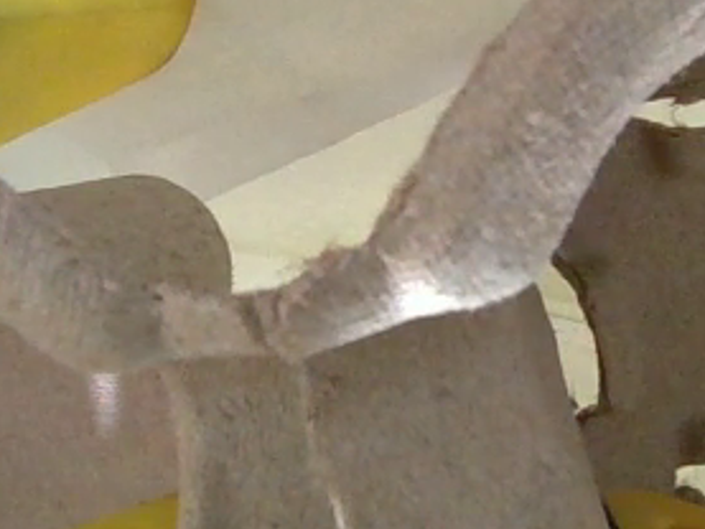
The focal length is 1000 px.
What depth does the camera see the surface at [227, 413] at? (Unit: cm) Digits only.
7.0
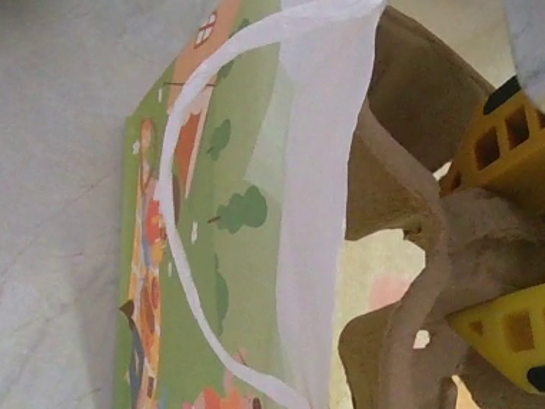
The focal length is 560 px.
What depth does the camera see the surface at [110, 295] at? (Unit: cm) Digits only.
32.4
